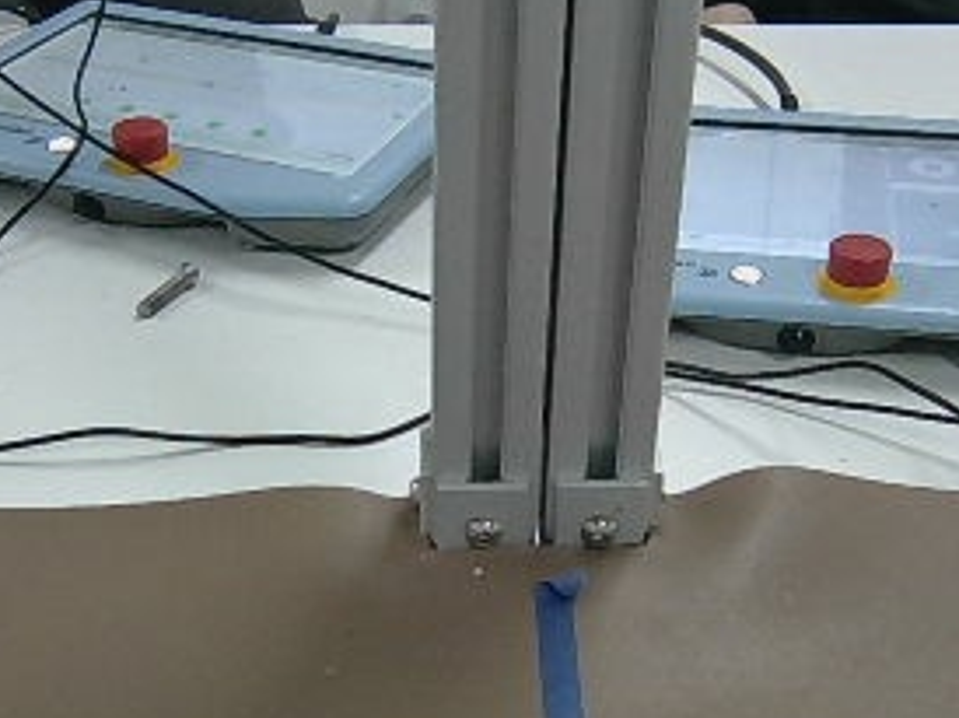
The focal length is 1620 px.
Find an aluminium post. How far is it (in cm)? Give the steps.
Location: (540, 92)
Opposite edges: (438, 106), (693, 113)
Apparent span = √((693 - 438)² + (113 - 106)²) = 255 px
Physical span ≈ 6.1 cm
Distance from the camera = focal length · physical span / apparent span = 1620 · 6.1 / 255 = 38.8 cm
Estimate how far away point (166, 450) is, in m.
0.695
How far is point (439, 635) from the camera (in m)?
0.436
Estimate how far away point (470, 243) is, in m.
0.405
